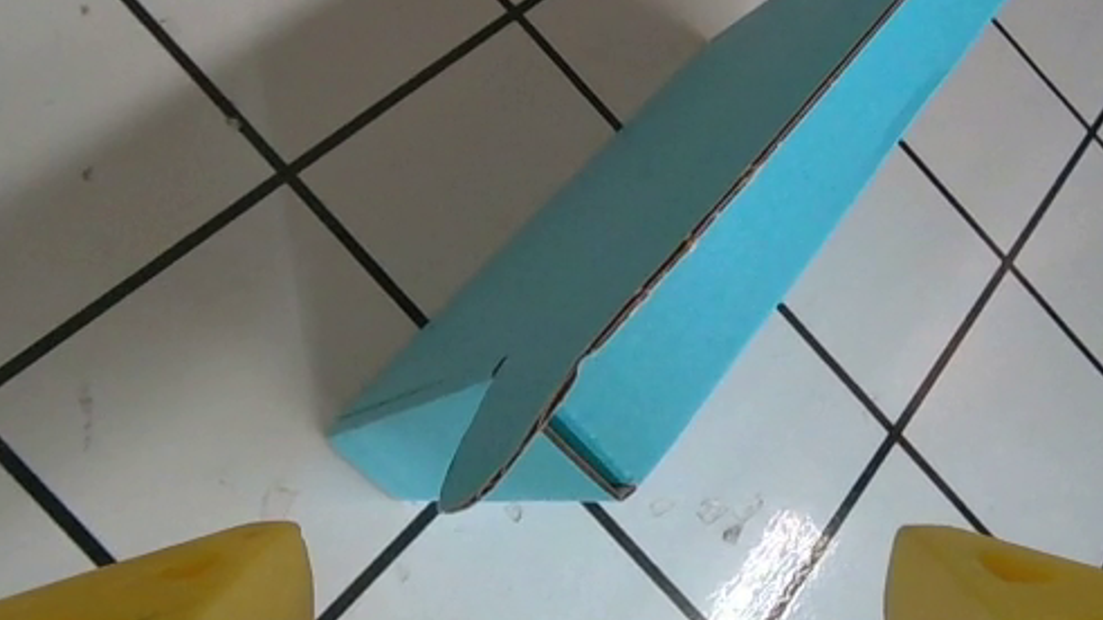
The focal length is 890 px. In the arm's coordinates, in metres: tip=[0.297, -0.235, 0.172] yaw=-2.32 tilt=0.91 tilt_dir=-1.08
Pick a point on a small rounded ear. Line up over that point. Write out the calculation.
Small rounded ear: pixel (495, 425)
Going straight down, the gripper lands at: (351, 587)
Gap right in the picture ≈ -0.004 m
Gap up in the picture ≈ 0.020 m
Picture right, in the arm's axes = (cos(yaw), sin(yaw)) = (cos(-2.32), sin(-2.32)) = (-0.681, -0.732)
Picture up, in the arm's axes = (-sin(yaw), cos(yaw)) = (0.732, -0.681)
Move = gap right × picture right + gap up × picture up = -0.004 × (-0.681, -0.732) + 0.020 × (0.732, -0.681) = (0.017, -0.011) m
Goal = tip + move = (0.297, -0.235) + (0.017, -0.011) = (0.314, -0.246) m
Distance to move = √(0.017² + (-0.011)²) = 0.02025 m
Already lined up (within 0.02 m)? 0.02025 ≥ 0.02, so no
